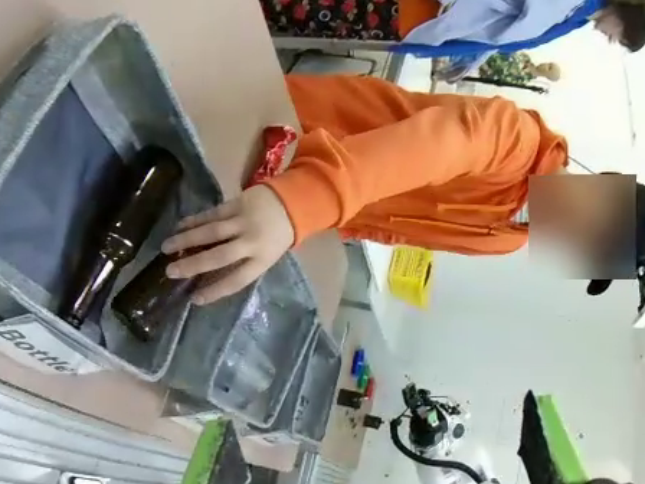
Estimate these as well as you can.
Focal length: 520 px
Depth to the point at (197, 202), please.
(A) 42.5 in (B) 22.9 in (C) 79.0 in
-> B
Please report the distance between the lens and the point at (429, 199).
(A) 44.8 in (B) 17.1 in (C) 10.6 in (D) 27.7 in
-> A
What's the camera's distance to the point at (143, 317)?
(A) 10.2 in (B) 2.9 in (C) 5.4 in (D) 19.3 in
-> D
